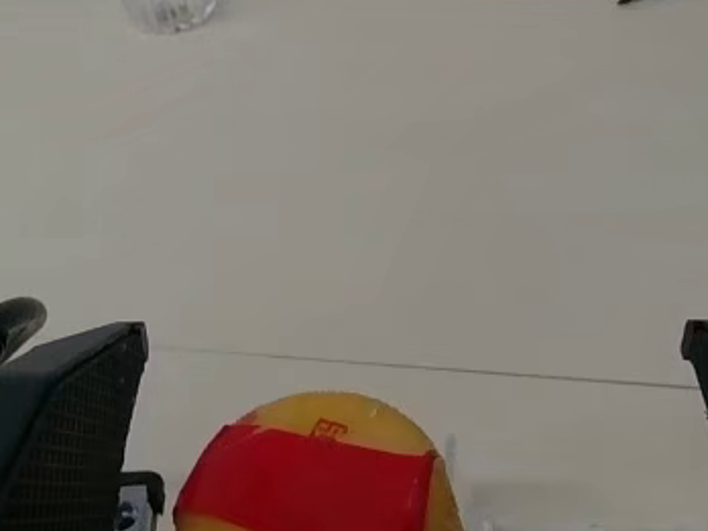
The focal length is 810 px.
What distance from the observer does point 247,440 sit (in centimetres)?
9.5

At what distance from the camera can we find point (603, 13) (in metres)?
0.515

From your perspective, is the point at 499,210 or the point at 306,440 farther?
the point at 499,210

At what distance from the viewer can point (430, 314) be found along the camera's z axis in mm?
356

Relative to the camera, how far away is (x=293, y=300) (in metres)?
0.371

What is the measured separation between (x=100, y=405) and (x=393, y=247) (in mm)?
310

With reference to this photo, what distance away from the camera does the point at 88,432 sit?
0.260 ft

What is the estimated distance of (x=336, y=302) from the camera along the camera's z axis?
0.367 meters

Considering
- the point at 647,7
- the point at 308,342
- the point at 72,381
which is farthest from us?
the point at 647,7

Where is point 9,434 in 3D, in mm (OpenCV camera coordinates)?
(-29, 14, 68)

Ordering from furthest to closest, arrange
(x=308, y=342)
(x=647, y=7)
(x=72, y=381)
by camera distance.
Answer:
(x=647, y=7), (x=308, y=342), (x=72, y=381)

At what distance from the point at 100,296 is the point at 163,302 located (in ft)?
0.110

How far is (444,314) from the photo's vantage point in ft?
1.167

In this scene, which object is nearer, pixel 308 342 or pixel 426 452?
pixel 426 452

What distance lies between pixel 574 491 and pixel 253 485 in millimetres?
224

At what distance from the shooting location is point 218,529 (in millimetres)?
87

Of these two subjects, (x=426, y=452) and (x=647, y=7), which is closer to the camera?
(x=426, y=452)

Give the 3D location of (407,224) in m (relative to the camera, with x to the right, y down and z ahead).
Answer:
(0.027, -0.020, 0.399)

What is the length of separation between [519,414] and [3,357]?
0.678ft

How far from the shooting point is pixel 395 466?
0.288ft

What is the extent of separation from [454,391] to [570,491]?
0.061 m

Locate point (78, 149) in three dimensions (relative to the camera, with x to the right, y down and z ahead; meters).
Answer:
(-0.163, -0.069, 0.475)

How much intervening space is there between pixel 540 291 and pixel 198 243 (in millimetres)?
169
